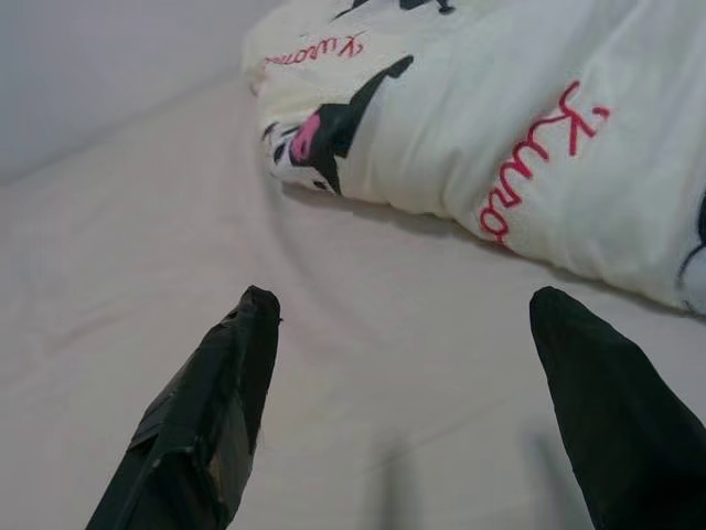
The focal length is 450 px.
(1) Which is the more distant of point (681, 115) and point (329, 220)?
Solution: point (329, 220)
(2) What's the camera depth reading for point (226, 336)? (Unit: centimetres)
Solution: around 8.2 cm
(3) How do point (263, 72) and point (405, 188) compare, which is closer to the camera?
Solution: point (405, 188)
